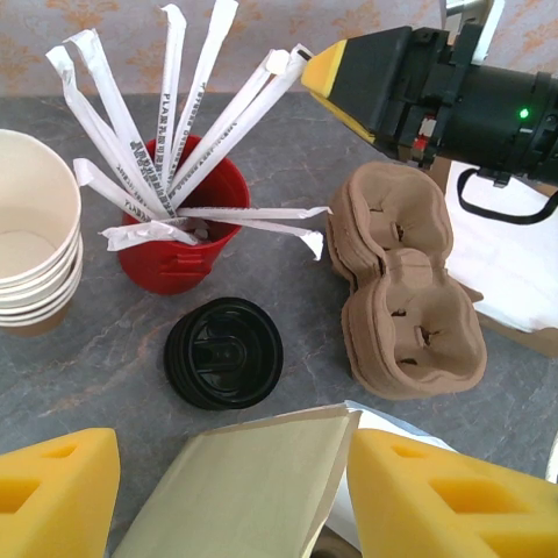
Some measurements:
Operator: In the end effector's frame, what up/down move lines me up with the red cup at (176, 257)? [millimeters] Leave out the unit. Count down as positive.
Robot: 62
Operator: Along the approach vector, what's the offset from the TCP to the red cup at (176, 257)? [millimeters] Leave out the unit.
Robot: 246
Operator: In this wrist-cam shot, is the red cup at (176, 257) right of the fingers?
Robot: No.
